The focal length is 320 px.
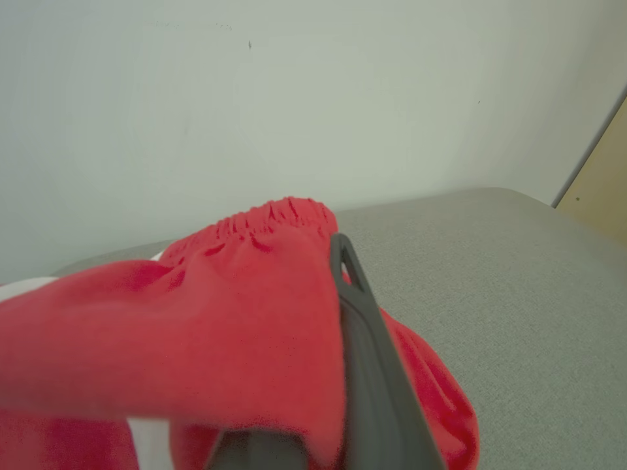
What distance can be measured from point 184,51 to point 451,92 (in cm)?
37.7

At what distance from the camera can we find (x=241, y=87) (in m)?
0.372

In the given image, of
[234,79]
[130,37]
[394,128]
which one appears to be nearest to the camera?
[130,37]

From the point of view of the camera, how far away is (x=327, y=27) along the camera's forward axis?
1.175ft

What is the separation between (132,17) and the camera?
0.948 ft

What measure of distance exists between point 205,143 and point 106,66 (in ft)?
0.415

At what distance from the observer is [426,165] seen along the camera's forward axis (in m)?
0.573

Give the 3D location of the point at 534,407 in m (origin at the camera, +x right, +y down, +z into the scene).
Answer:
(0.200, 0.155, 0.287)

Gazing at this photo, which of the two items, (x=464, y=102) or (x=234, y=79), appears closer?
(x=234, y=79)

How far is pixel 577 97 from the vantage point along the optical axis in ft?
1.999

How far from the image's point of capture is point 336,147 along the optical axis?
0.477m

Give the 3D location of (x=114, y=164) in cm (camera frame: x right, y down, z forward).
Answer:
(-23.5, -8.4, 37.7)

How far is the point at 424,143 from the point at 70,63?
0.481 m

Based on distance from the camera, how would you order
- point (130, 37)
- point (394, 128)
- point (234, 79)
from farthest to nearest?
point (394, 128), point (234, 79), point (130, 37)

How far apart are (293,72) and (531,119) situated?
18.95 inches

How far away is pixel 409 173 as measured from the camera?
57.1 centimetres

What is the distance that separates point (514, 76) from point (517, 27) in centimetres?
8.2

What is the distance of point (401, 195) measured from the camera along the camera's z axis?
59.4 cm

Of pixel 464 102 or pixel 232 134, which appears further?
pixel 464 102

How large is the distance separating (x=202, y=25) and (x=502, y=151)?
1.868 feet

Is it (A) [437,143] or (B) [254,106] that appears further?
(A) [437,143]

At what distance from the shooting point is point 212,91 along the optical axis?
0.364m

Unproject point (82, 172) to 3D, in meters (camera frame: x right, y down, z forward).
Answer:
(-0.269, -0.073, 0.369)
